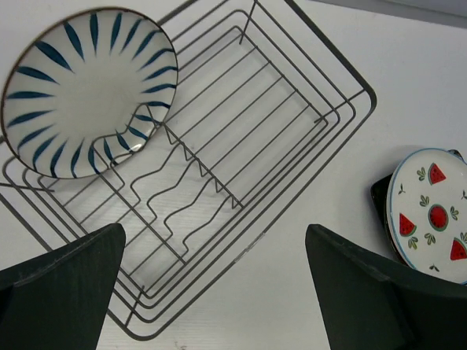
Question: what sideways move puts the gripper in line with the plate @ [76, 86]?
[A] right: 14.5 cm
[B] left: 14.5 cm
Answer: [B]

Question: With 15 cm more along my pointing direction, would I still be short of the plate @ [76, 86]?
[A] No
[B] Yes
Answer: [B]

